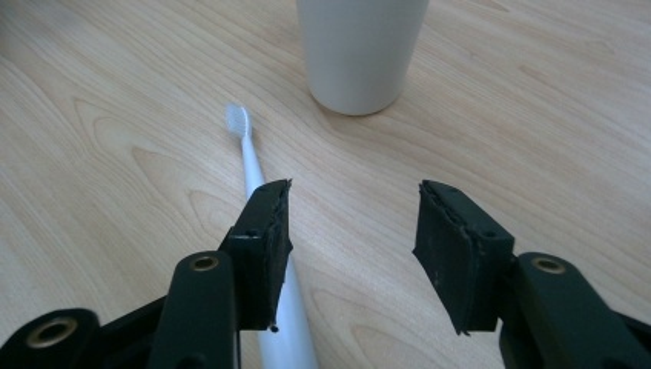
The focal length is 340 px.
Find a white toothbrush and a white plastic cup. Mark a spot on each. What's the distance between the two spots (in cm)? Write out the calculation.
White toothbrush: at (286, 346), depth ≈ 15.7 cm
White plastic cup: at (358, 33), depth ≈ 17.1 cm
Gap across the image ≈ 15.8 cm
Depth gap = 17.1 - 15.7 = 1.4 cm
Straight-line distance = √(gap across the image² + depth gap²) = √(15.8² + 1.4²) = 15.9 cm
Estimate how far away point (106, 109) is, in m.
0.240
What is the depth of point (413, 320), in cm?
17.5
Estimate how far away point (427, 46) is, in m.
0.262
